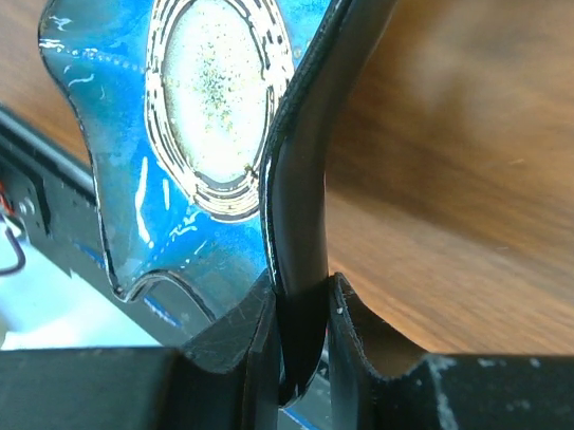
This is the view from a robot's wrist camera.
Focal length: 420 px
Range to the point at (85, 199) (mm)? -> about 333 millimetres
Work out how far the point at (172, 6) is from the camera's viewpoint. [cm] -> about 16.9 centimetres
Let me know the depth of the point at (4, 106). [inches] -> about 13.6 inches
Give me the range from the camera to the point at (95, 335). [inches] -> about 18.9 inches
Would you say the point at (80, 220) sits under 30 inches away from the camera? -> yes
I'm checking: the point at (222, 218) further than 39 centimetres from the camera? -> no
